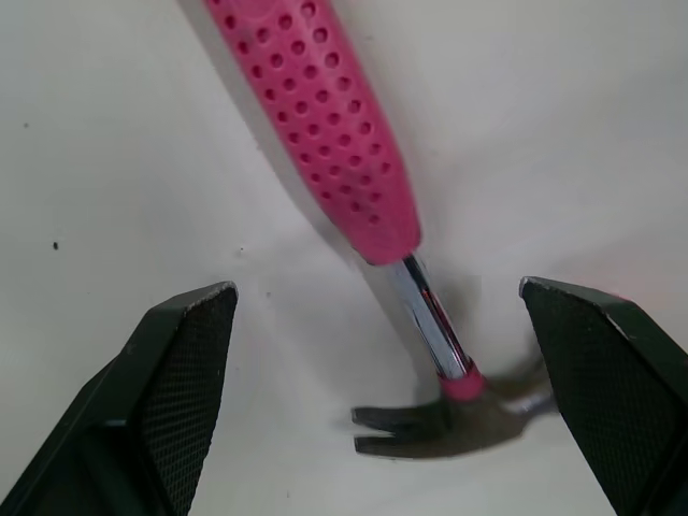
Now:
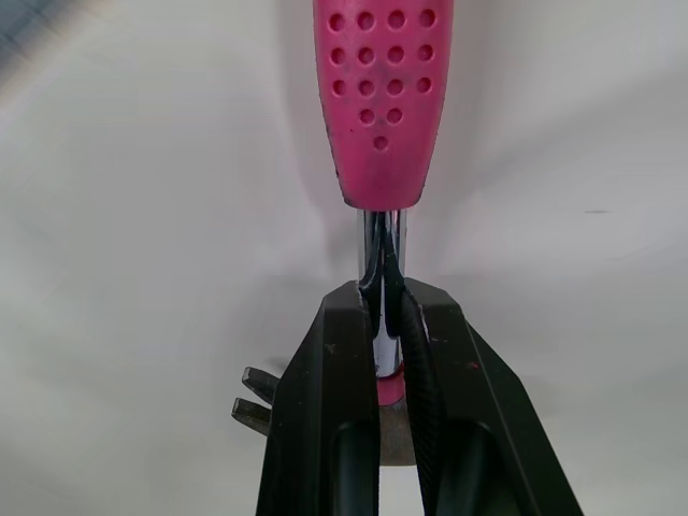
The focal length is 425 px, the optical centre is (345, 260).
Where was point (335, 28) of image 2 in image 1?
moved
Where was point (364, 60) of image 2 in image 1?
moved
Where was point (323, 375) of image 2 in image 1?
on the gripper
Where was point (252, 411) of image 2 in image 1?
on the gripper
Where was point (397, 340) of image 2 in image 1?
on the gripper
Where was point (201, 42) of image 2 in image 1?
out of view
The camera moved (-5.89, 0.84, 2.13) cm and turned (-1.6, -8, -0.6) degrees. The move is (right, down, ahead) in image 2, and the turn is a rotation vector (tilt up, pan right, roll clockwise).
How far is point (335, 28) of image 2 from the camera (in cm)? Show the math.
Match in image 1: it moved, so can't triangulate
Depth by eye ≈ 6.8 cm
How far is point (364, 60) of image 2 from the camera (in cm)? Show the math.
Match in image 1: it moved, so can't triangulate
Depth by eye ≈ 6.9 cm
